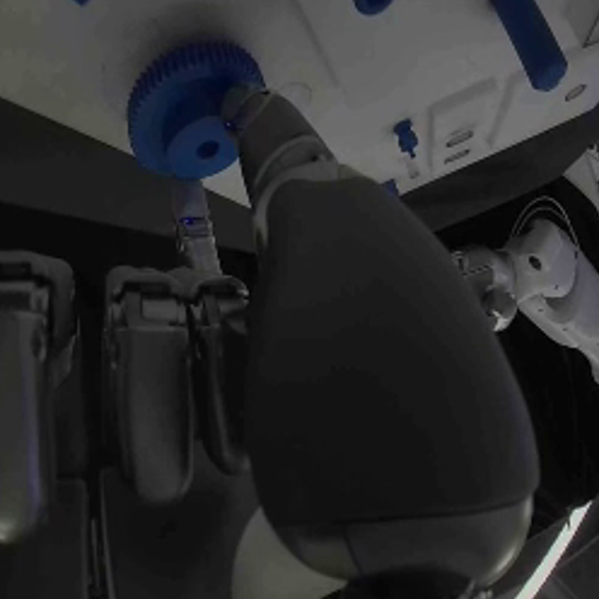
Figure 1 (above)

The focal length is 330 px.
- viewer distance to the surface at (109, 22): 8.1 cm
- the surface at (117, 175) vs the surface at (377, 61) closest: The surface at (377, 61)
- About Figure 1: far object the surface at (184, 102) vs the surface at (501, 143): The surface at (501, 143)
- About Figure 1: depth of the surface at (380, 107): 18.5 cm
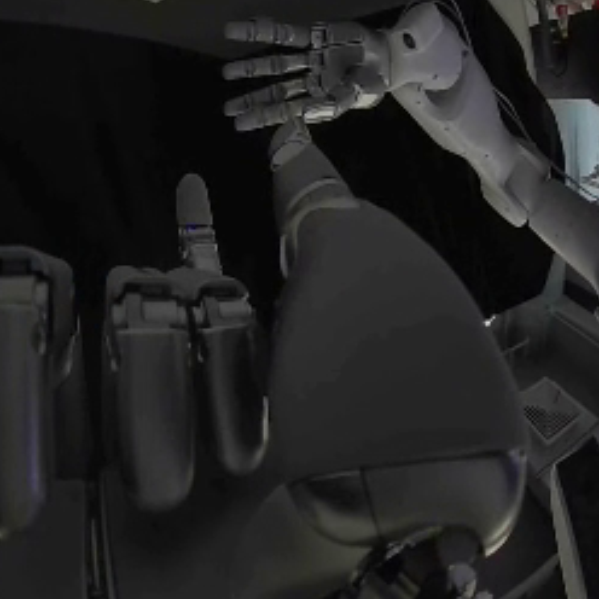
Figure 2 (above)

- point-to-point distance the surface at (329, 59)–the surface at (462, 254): 120.1 cm
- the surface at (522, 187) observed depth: 47.1 cm
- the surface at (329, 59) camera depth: 33.7 cm
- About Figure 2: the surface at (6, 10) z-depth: 16.6 cm
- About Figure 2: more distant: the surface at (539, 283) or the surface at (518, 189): The surface at (539, 283)
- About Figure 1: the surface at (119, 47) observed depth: 9.2 cm
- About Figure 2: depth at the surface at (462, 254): 132.4 cm
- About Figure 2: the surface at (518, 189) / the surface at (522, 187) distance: 1.0 cm
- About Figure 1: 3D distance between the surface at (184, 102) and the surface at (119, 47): 3.2 cm
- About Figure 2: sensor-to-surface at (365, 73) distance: 33.2 cm
